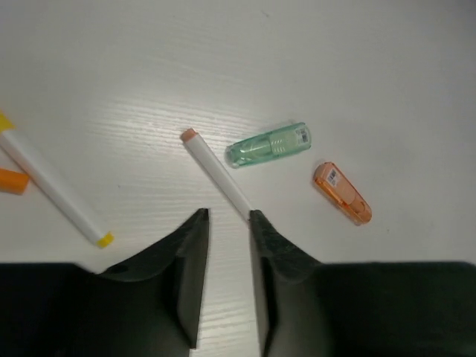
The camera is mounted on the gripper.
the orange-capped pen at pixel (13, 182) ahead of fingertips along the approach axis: 2.8 centimetres
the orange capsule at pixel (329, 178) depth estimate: 28.6 centimetres
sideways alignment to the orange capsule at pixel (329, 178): right: 9.4 centimetres
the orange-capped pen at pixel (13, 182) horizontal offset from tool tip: left: 13.0 centimetres
